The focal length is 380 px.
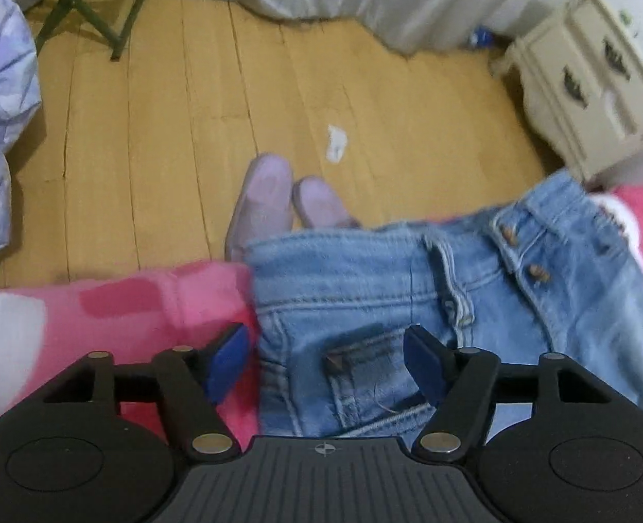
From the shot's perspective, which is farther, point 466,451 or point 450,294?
point 450,294

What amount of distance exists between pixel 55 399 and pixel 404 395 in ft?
0.492

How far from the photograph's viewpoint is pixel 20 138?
558 millimetres

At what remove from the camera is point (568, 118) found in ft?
3.342

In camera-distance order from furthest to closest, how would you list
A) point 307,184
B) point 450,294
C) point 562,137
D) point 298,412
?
point 562,137 → point 307,184 → point 450,294 → point 298,412

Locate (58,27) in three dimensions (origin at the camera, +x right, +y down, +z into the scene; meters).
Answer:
(-0.632, -0.545, 0.631)

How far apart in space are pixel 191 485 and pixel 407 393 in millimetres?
141

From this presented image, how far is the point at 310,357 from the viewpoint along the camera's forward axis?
16.9 centimetres

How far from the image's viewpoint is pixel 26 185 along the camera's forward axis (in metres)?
0.551

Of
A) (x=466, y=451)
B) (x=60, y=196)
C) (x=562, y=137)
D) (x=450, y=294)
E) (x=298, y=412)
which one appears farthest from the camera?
(x=562, y=137)

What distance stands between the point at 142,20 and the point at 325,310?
916 millimetres

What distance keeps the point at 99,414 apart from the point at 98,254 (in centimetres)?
62.0

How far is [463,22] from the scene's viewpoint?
0.978 meters

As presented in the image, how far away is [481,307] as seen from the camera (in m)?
0.213

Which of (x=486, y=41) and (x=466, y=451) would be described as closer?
(x=466, y=451)

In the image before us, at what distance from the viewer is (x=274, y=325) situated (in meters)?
0.171

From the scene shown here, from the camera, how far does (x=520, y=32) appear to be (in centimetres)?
118.2

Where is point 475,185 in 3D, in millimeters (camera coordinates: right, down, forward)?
(427, -207, 998)

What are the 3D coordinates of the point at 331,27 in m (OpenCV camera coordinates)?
(0.027, -0.663, 0.952)

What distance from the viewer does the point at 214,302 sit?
174 mm

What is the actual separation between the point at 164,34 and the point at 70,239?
0.529m

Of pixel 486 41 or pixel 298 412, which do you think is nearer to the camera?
pixel 298 412

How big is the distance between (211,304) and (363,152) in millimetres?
759
